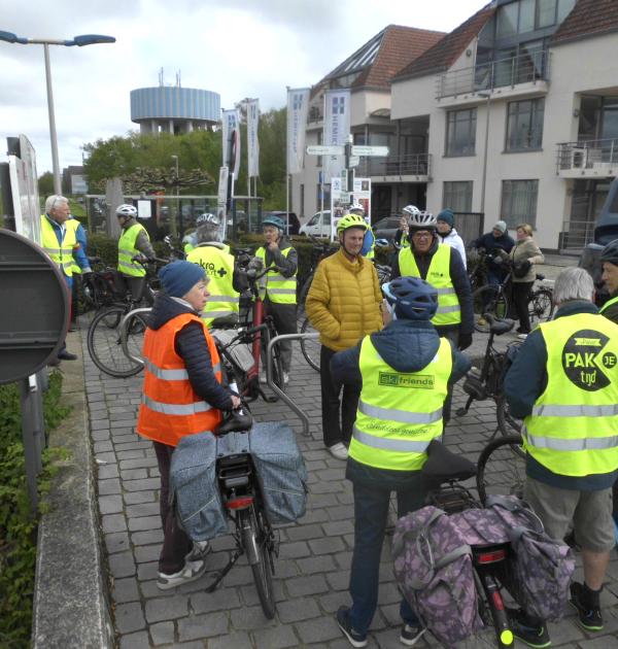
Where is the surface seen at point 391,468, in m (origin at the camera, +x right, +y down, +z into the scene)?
(0.38, 0.67, 2.98)

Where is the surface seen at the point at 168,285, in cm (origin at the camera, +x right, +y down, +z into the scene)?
(-75, -20, 341)

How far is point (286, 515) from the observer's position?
312 centimetres

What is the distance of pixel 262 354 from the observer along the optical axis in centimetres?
679

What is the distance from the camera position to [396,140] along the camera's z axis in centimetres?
4047

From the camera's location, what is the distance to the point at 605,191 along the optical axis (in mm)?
27984

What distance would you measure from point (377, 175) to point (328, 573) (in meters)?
37.6

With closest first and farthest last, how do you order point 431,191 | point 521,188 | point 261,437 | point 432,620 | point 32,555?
point 432,620 < point 261,437 < point 32,555 < point 521,188 < point 431,191

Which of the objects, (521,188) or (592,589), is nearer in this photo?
(592,589)

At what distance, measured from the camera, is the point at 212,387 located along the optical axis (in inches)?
133

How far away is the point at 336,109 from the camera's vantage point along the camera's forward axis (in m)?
18.0

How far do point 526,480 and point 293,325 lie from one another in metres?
4.19

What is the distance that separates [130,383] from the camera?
735cm

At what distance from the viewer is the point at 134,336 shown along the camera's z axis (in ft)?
24.9

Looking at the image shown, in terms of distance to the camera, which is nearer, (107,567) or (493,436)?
(107,567)

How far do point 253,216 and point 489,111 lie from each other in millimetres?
15247

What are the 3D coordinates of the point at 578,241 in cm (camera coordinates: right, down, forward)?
(1193, -367, 2852)

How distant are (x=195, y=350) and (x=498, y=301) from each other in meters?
8.60

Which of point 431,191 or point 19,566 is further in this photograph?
point 431,191

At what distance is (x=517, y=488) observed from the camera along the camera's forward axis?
4461 millimetres

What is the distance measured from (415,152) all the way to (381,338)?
127 ft

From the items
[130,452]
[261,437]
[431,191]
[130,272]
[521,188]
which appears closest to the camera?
[261,437]

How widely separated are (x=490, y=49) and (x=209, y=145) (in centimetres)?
2357
